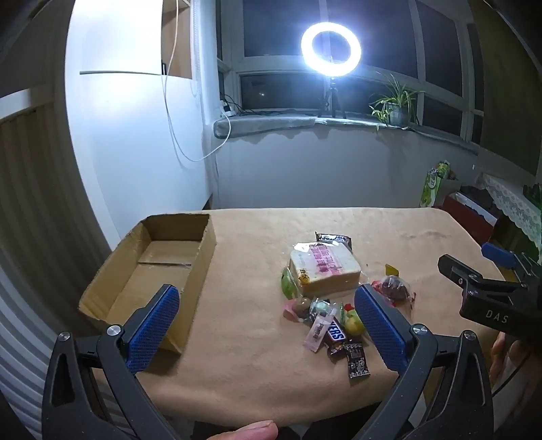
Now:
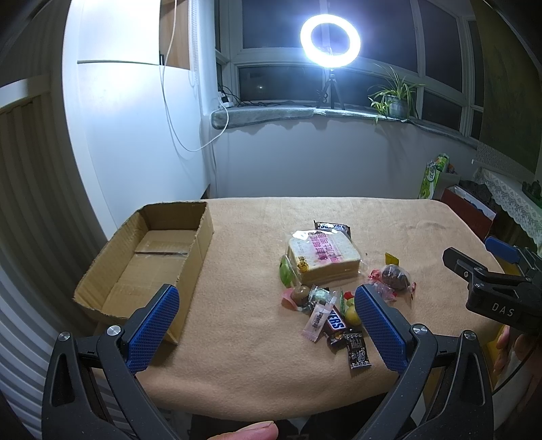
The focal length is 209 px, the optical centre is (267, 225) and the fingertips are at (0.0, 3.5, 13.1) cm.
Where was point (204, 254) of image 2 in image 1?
[207, 266]
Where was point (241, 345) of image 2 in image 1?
[244, 355]
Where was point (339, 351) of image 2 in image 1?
[339, 361]
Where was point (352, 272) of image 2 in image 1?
[352, 284]
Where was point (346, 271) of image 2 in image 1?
[346, 283]
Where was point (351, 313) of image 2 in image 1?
[351, 324]
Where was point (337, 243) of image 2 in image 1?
[338, 255]
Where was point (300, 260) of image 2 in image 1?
[301, 272]
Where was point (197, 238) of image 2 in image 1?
[200, 250]
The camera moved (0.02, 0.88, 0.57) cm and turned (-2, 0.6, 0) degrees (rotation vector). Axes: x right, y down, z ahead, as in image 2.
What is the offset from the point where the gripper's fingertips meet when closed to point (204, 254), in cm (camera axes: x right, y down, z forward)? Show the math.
Same point in image 1: (207, 266)
Lens distortion: small
Without the rotation = (207, 266) rotated by (2, -0.6, 0) degrees = (205, 259)
Shift in y = 259 - 254 = 5 px, too small to triangulate
Estimated depth ~ 33.9 cm
Right of the camera ~ -10.6 cm
Down from the camera ~ 4.9 cm
From the fingertips = (right, down, depth) - fingertips = (-10.6, 4.9, 33.9) - (0.0, 3.5, 13.1) = (-10.6, 1.4, 20.8) cm
Between the fingers? no
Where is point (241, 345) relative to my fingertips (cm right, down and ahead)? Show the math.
Same point in image 1: (244, 355)
Lens distortion: too large to triangulate
Estimated depth ~ 21.8 cm
Right of the camera ~ -3.0 cm
Down from the camera ~ 14.4 cm
From the fingertips = (right, down, depth) - fingertips = (-3.0, 14.4, 21.8) - (0.0, 3.5, 13.1) = (-3.0, 10.9, 8.7) cm
Between the fingers? no
